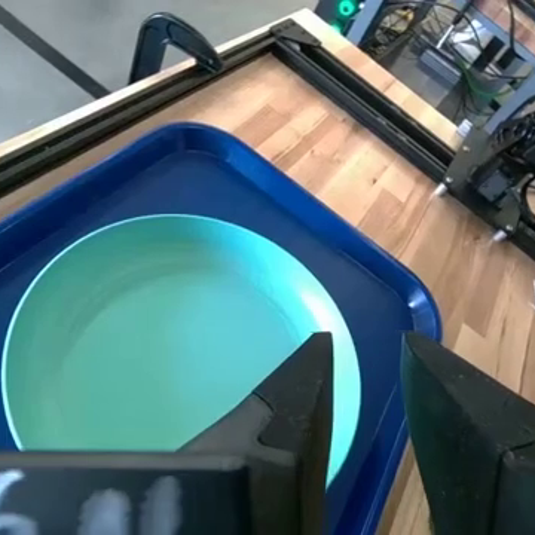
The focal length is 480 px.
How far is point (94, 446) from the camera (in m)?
0.304
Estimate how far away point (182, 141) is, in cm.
49.6
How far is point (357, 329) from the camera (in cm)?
47.9
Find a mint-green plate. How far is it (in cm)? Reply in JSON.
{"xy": [174, 305], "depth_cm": 39.1}
